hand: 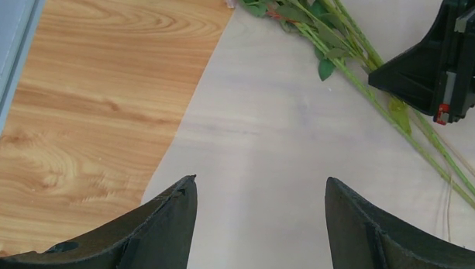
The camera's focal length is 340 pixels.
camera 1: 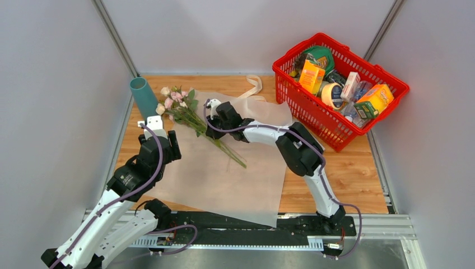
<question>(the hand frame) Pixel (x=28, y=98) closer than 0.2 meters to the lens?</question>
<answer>No</answer>
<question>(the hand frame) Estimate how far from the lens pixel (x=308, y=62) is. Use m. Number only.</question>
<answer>0.39</answer>
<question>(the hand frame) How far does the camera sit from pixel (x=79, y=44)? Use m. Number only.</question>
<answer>0.41</answer>
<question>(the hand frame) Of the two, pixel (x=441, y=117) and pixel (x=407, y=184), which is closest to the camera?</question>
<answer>pixel (x=441, y=117)</answer>
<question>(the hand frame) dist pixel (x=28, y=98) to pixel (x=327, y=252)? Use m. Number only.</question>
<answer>0.37</answer>
